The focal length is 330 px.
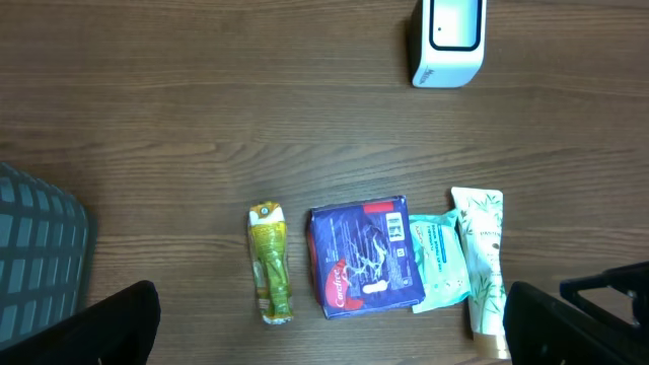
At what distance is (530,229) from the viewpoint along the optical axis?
471 mm

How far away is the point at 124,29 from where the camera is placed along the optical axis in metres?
0.471

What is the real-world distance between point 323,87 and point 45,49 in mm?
392

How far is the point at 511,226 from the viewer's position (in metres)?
0.469

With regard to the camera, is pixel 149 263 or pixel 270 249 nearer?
pixel 270 249

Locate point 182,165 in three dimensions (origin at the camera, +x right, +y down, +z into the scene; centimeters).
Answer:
(-19.3, -2.4, 44.1)

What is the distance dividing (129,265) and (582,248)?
24.49 inches

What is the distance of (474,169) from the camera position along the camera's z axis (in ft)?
1.577

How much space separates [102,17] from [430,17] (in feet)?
1.522

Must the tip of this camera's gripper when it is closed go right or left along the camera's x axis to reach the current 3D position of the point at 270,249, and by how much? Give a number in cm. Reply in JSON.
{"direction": "left", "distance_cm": 6.3}

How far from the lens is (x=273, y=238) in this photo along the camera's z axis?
37.8 cm

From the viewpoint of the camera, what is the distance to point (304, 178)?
453 mm

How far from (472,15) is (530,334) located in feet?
1.549

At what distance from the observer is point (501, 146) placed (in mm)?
493

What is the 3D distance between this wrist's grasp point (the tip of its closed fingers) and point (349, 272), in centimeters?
28.9

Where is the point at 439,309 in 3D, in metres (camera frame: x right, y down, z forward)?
(0.151, 0.168, 0.436)

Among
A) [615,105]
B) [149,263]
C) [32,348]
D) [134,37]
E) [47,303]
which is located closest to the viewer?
[32,348]

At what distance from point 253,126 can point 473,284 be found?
0.359 metres

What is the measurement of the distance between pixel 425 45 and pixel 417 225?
241 mm

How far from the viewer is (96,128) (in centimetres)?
43.9

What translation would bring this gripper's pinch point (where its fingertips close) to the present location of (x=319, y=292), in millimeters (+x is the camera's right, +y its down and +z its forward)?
(-6, 91, 281)

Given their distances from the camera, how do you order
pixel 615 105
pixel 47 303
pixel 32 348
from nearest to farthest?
pixel 32 348, pixel 47 303, pixel 615 105

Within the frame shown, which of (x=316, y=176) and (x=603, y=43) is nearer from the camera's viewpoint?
(x=316, y=176)

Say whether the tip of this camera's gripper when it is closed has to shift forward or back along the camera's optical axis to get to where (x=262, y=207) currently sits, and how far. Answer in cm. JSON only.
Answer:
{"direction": "forward", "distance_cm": 29.2}

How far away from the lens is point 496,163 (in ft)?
1.596

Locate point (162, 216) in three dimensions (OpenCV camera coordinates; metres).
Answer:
(-0.212, 0.042, 0.425)

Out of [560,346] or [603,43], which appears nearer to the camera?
[560,346]
